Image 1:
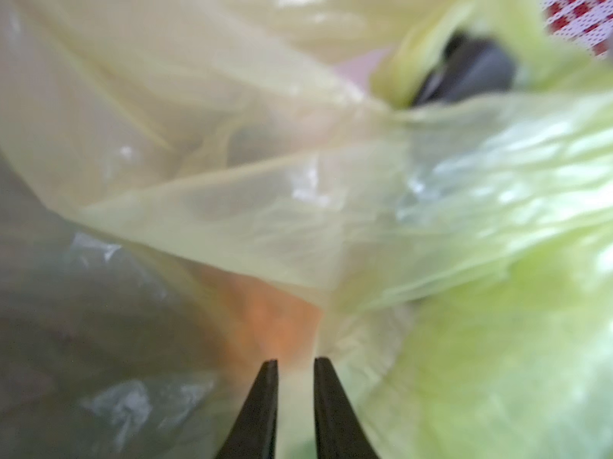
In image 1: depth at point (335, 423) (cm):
6.6
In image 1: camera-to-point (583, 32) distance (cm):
50.6
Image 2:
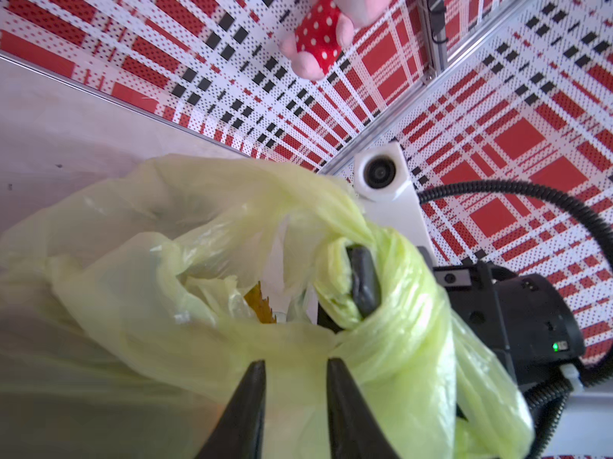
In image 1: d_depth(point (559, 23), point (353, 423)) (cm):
45.6
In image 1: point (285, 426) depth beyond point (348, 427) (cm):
7.1
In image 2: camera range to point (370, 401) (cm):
9.6
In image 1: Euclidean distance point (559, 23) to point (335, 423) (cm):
78.9
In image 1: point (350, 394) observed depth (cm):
15.2
